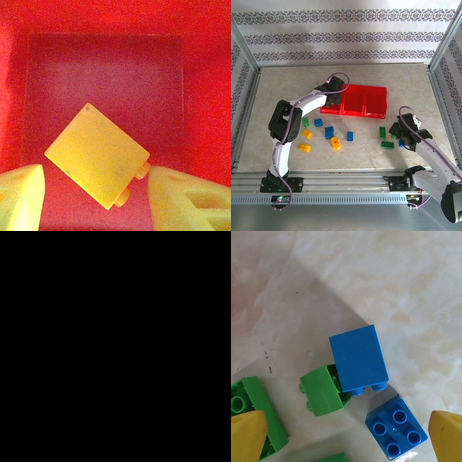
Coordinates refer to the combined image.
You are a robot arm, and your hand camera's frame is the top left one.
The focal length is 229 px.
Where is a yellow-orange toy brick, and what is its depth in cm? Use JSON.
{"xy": [97, 154], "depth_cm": 10.5}
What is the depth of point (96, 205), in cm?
13.3
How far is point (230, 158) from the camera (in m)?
0.089
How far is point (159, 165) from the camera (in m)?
0.133
